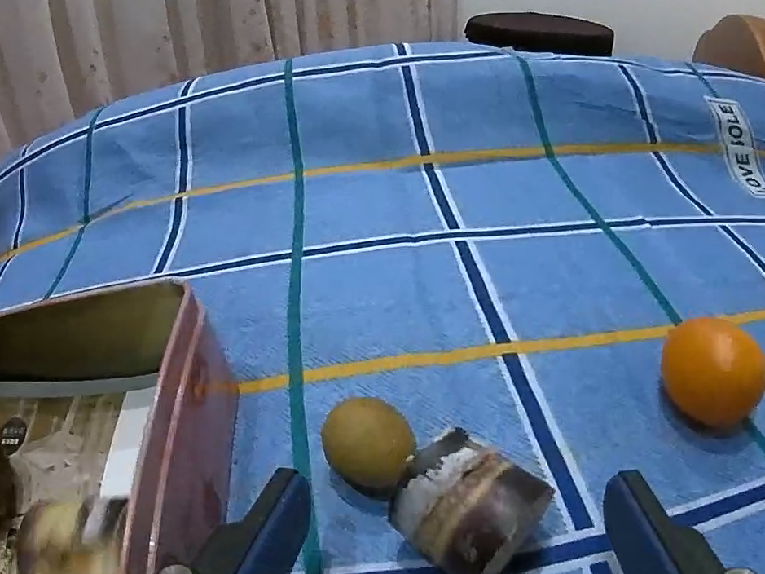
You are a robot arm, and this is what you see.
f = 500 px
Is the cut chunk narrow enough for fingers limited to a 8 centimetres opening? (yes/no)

yes

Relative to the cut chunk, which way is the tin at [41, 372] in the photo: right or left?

left

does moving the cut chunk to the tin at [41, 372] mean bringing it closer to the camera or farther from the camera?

farther

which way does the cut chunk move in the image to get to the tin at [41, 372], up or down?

up

